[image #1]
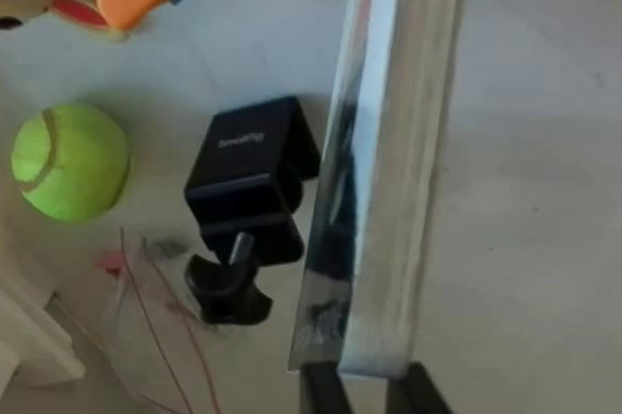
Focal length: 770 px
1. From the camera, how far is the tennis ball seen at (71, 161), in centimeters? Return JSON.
{"result_cm": 41}
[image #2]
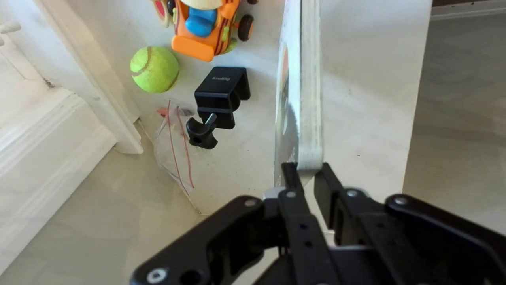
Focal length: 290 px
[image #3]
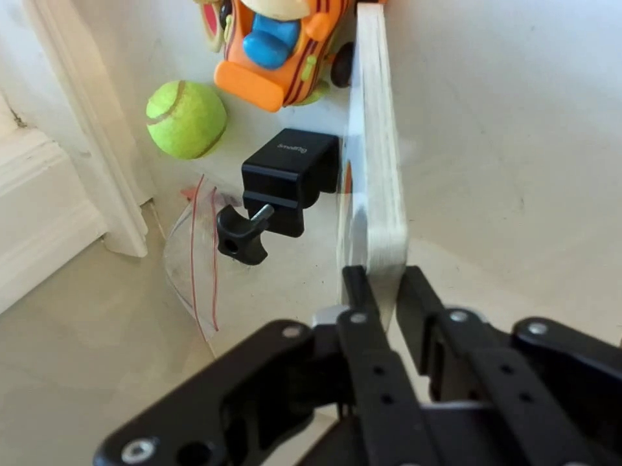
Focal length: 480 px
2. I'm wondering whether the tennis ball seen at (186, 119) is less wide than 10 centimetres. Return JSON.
{"result": true}
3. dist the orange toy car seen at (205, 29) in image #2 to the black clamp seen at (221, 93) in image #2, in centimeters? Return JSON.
{"result_cm": 8}
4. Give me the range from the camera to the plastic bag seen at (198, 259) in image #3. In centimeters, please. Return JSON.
{"result_cm": 41}
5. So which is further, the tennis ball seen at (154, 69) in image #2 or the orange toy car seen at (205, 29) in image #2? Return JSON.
{"result": "tennis ball"}
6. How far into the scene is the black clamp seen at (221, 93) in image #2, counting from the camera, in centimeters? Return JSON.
{"result_cm": 36}
